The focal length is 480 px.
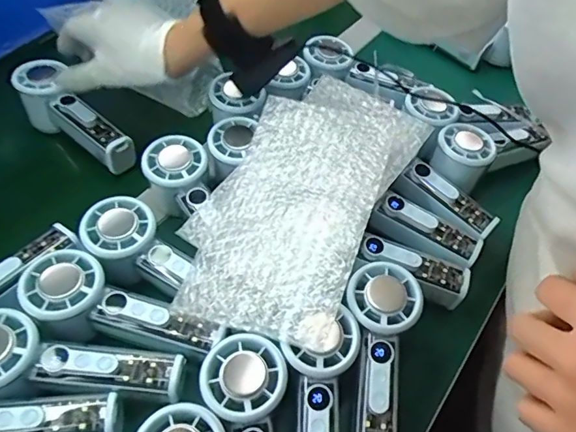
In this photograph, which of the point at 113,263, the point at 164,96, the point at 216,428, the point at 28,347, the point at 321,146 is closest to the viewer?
the point at 216,428

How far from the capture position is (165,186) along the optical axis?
0.428 m

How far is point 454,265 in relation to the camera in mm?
408

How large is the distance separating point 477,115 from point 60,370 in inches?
17.77

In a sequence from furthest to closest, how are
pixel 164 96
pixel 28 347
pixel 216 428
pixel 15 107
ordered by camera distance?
1. pixel 15 107
2. pixel 164 96
3. pixel 28 347
4. pixel 216 428

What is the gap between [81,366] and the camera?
0.338 metres

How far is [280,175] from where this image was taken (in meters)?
0.413

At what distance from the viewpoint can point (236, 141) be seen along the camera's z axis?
45.2 centimetres

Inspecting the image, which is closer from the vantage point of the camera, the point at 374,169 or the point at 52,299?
the point at 52,299

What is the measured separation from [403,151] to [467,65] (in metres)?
0.267

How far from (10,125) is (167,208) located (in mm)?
287

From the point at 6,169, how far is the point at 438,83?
0.557 m

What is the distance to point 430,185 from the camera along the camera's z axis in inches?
17.51

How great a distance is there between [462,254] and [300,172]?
0.160 metres

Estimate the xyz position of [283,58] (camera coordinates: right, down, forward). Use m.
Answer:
(-0.004, -0.144, 0.437)

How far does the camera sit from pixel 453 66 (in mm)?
610

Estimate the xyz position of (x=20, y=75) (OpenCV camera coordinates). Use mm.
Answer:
(-275, -145, 506)

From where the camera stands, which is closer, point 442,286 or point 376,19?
point 376,19

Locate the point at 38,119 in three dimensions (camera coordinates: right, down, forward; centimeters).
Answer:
(-26.5, -10.3, 52.3)

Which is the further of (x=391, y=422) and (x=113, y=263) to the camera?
(x=113, y=263)

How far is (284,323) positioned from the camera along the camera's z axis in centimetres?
34.0

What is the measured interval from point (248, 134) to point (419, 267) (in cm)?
20.0

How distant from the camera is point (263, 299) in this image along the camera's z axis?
35.2 centimetres
